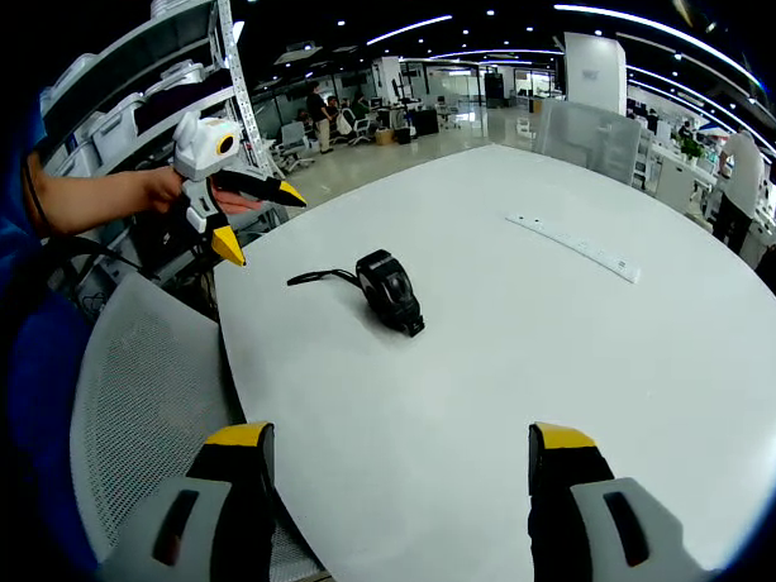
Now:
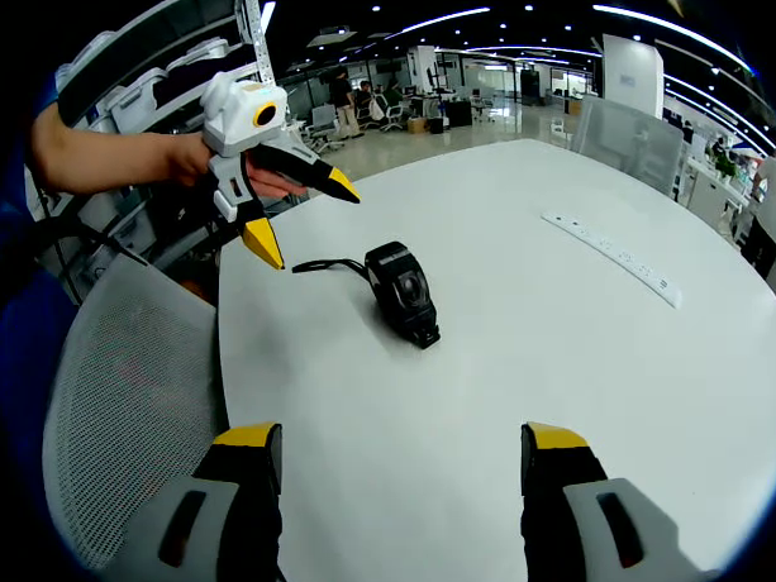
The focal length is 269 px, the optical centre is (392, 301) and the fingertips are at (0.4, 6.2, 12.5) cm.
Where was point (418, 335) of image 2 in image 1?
[406, 325]
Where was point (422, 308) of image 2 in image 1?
[407, 302]
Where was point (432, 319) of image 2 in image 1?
[416, 311]
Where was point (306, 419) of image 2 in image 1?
[314, 416]
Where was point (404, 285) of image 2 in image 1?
[392, 283]
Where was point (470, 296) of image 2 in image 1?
[447, 291]
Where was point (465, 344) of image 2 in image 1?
[449, 336]
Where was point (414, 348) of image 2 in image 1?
[404, 337]
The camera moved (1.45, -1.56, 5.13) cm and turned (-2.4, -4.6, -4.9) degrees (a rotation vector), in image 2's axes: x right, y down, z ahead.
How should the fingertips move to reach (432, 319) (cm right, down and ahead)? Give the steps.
In image 1: (416, 311)
Lens distortion: small
With the camera's turn undone = (416, 311) rotated by (2.4, 4.6, 4.9) degrees = (437, 303)
Parallax in y = 303 - 319 = -16 px
Pixels from centre = 303 - 301 = 2 px
Depth = (focal length × move down - pixels from centre × move ahead) / parallax = (269 × (-1.56) - 2 × 5.13) / (-16) = (-419.64 - 10.26) / (-16) = -429.9 / (-16) = 26.9 cm
Right of the camera = (x - centre x) × depth / focal length = (432 - 392) × 26.9 / 269 = 4.0 cm
Down from the camera = (y - centre y) × depth / focal length = (319 - 301) × 26.9 / 269 = 1.8 cm
From the fingertips = (right, down, depth) - fingertips = (4.0, 1.8, 26.9) - (0.4, 6.2, 12.5) = (3.6, -4.4, 14.4) cm
If I closed now, would that point be between the fingertips? no
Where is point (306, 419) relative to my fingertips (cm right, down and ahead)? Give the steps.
In image 1: (314, 416)
Lens distortion: too large to triangulate
Estimated depth ≈ 23.8 cm
Right of the camera ≈ -8.5 cm
Down from the camera ≈ 11.7 cm
From the fingertips = (right, down, depth) - fingertips = (-8.5, 11.7, 23.8) - (0.4, 6.2, 12.5) = (-8.9, 5.5, 11.3) cm
If I closed now, would that point be between the fingertips? no
